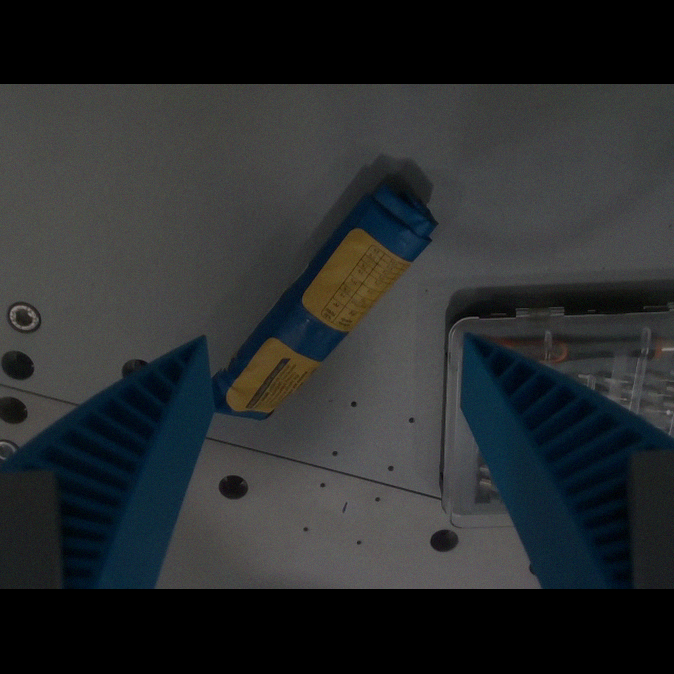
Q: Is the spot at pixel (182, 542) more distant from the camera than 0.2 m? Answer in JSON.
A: {"result": true}
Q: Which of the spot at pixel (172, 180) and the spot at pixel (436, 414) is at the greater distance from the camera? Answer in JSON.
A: {"result": "spot at pixel (436, 414)"}
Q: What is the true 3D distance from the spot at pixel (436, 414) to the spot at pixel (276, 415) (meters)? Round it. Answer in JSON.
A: {"result_m": 0.09}
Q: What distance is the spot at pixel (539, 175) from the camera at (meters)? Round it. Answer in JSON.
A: {"result_m": 0.32}
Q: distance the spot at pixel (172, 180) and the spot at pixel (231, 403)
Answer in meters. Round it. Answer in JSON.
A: {"result_m": 0.12}
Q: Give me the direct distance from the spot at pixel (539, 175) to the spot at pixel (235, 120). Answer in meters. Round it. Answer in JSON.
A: {"result_m": 0.15}
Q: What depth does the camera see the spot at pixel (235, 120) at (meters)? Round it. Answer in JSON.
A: {"result_m": 0.30}
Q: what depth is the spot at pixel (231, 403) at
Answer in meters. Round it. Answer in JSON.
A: {"result_m": 0.34}
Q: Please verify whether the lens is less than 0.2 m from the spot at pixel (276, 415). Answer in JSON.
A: {"result": false}
